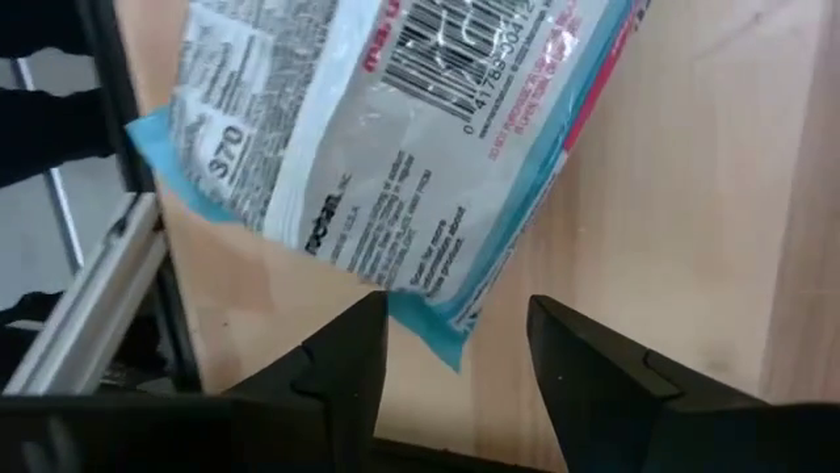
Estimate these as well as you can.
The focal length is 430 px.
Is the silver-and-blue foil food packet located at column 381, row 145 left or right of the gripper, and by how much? From here, 1.8 cm left.
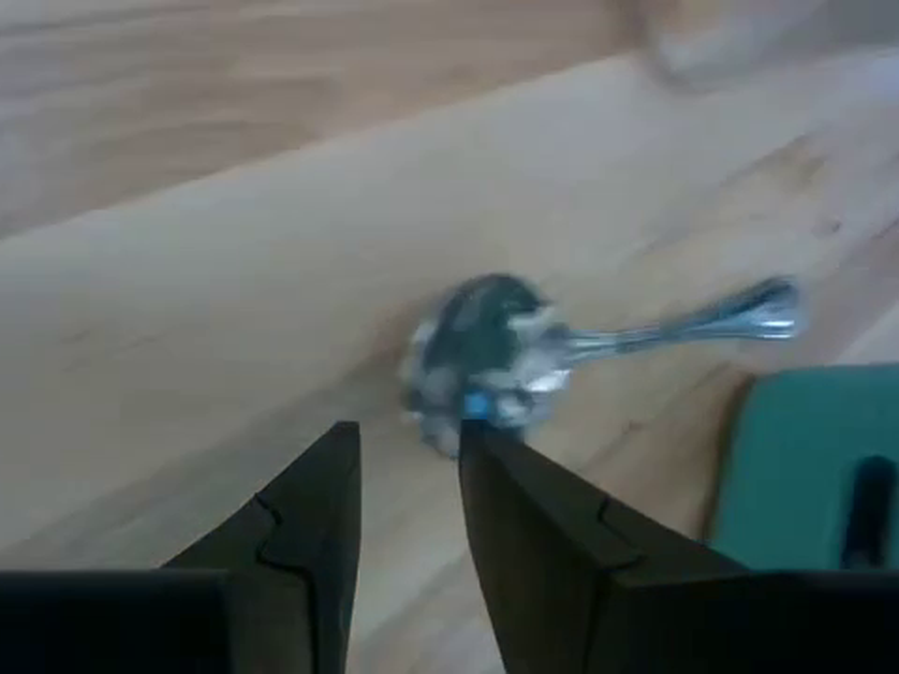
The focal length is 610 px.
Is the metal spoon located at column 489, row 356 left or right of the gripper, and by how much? From here, 1.4 cm right.
